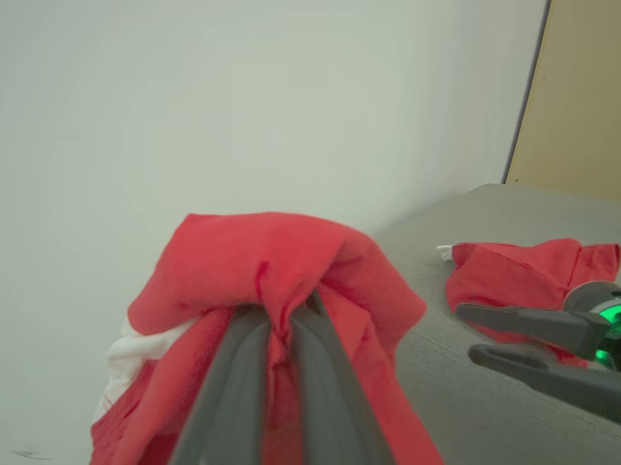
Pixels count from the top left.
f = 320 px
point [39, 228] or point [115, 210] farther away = point [115, 210]
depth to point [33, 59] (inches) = 11
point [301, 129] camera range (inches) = 24
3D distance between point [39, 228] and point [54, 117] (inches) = 5
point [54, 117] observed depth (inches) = 12
